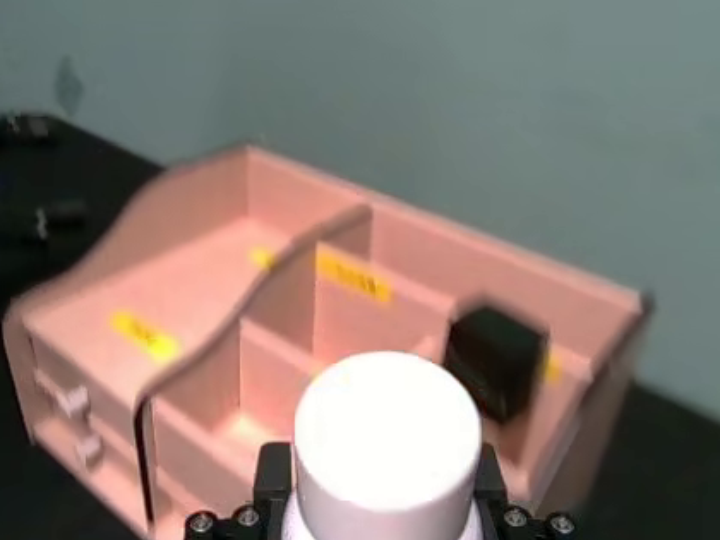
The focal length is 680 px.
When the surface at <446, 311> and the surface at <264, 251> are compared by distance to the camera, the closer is the surface at <446, 311>.
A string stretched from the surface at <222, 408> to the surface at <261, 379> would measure 0.028 metres.
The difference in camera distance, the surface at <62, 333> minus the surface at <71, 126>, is -0.492 metres.
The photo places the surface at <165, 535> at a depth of 0.345 metres.
